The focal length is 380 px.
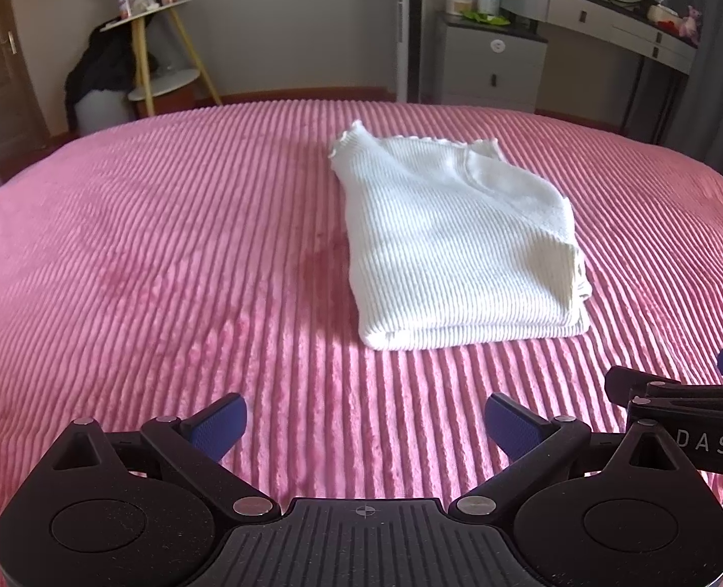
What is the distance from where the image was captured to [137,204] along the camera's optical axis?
414 mm

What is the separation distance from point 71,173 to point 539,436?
0.741 m

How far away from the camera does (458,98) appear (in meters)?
1.335

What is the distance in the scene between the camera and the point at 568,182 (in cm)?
44.0

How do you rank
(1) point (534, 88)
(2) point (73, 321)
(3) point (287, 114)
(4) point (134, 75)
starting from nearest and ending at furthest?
(2) point (73, 321), (3) point (287, 114), (1) point (534, 88), (4) point (134, 75)

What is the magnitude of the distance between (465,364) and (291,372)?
0.423 feet

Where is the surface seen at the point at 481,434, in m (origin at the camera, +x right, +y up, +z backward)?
(0.082, -0.096, -0.240)

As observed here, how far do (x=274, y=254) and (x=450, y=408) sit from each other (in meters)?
0.206

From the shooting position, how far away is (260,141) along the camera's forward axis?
0.494 m

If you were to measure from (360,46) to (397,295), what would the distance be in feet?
5.915

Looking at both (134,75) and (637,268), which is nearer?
(637,268)

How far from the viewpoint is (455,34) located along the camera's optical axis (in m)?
1.129

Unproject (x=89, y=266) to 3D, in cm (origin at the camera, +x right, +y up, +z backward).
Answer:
(-31.0, 3.3, -35.3)

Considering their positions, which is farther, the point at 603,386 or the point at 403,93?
the point at 403,93

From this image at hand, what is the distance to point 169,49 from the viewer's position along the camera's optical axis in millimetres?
1538

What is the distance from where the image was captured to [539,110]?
5.509ft

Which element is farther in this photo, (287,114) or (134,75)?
(134,75)

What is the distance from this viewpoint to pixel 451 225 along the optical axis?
0.307 metres

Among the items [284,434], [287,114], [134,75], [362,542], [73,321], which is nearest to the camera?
[362,542]

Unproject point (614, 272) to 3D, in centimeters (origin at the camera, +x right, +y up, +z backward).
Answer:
(25.9, 2.3, -32.9)

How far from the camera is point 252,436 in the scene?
0.778ft

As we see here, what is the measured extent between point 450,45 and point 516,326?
1318mm

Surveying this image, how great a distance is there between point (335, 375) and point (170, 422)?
0.181m
